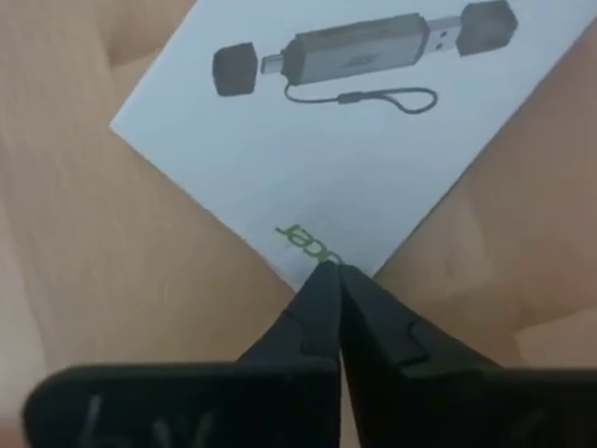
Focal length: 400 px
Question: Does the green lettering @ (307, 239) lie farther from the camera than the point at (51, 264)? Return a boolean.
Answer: False

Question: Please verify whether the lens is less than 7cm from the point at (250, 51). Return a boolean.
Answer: False

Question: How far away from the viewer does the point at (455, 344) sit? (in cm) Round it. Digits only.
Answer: 7

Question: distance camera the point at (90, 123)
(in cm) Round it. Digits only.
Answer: 13

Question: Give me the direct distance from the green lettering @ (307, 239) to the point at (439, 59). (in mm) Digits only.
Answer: 55

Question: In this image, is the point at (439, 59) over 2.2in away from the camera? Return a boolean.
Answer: True

